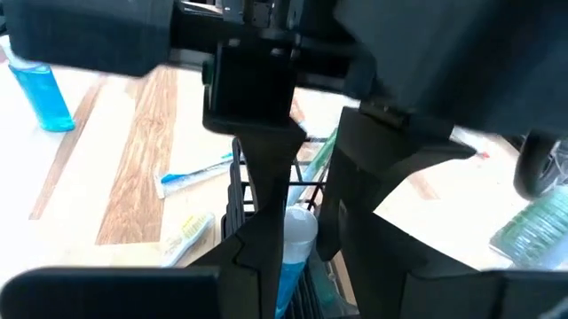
distance, fingertips to the blue-liquid bottle at [32, 72] (meters) = 0.28
claw tip to the white cap at [300, 221] distance (meters) = 0.03
